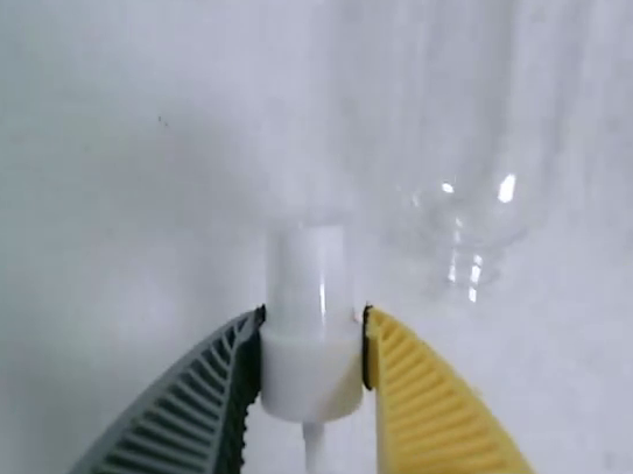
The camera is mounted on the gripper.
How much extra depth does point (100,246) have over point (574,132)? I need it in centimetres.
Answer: 2.5
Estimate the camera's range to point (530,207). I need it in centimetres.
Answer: 16.4
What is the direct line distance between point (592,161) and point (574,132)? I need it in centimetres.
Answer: 1.1
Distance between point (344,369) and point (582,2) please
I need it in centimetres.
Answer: 12.3
